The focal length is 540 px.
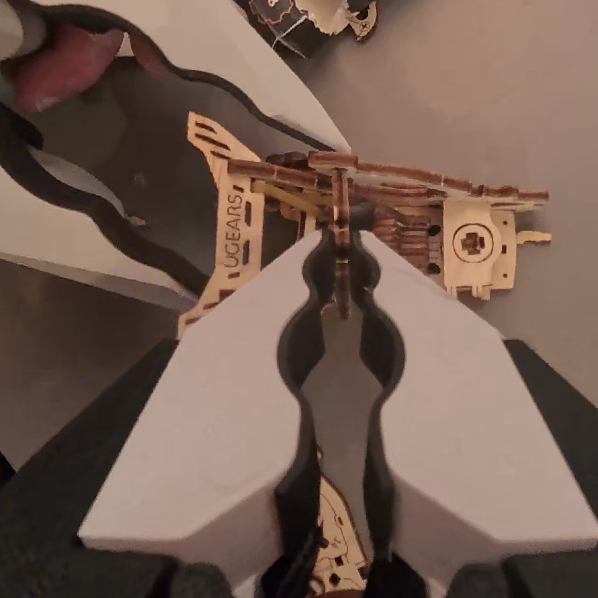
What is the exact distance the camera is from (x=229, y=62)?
0.133 metres

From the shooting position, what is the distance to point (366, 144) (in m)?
0.198

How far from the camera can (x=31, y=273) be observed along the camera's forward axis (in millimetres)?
247

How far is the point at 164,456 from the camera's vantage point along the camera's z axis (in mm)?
76

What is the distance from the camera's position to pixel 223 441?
0.253ft

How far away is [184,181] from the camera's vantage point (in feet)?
0.732

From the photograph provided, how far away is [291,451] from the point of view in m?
0.075

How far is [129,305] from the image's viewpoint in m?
0.230

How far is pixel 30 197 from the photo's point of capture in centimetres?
14.1
